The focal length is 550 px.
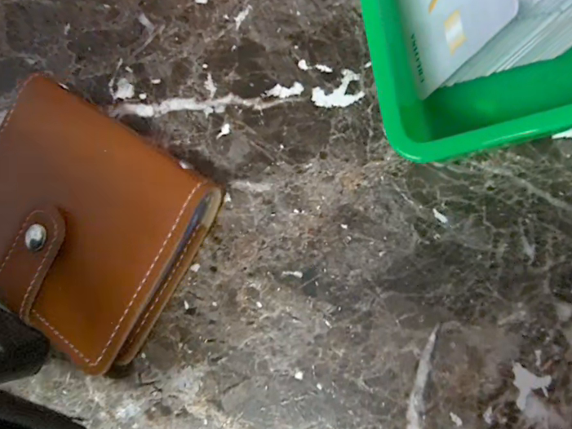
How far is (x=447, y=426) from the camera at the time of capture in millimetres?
177

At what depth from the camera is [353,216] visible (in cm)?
20.2

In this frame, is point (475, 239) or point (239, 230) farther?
point (239, 230)

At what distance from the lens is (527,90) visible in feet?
0.600

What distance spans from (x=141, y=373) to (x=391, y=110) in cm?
13.7

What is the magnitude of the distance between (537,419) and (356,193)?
9.3cm

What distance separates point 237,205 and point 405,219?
2.65 inches

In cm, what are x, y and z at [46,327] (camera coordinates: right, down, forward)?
(-9.1, 4.0, 22.6)

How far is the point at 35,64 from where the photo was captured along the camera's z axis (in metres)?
0.276

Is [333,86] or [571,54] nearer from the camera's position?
[571,54]

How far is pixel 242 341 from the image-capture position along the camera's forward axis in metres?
0.210

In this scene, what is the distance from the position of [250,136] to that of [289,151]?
0.018 meters

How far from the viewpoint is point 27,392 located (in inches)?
9.55

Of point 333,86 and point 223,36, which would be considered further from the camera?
point 223,36

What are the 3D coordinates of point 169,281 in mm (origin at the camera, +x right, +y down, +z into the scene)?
(-43, 24, 221)

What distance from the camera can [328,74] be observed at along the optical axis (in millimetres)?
216

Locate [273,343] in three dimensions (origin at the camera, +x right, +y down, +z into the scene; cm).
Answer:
(-0.3, 4.4, 20.5)

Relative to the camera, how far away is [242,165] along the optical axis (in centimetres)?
22.3

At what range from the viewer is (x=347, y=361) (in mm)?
193

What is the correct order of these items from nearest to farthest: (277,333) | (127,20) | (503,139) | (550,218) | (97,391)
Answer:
(503,139) → (550,218) → (277,333) → (97,391) → (127,20)

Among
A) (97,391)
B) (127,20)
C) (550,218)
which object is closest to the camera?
(550,218)

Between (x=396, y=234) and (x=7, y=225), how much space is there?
16.0cm

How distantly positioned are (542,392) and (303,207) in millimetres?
101
